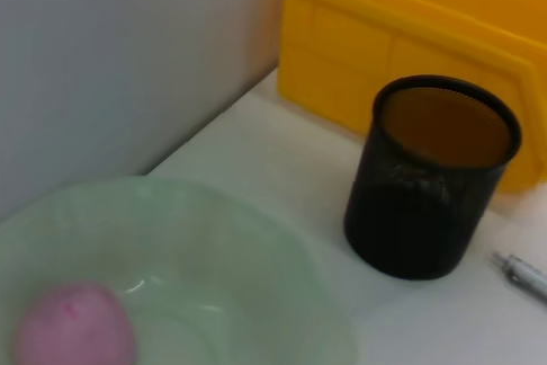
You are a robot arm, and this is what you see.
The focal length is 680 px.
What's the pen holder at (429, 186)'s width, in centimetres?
7.7 centimetres.
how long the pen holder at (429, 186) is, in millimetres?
128 millimetres.
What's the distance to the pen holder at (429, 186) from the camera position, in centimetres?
38.6 centimetres.
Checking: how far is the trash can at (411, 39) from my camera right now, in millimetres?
455 millimetres.
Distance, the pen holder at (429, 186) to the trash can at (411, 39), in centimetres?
11.8 centimetres.
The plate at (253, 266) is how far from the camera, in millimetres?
401 millimetres.
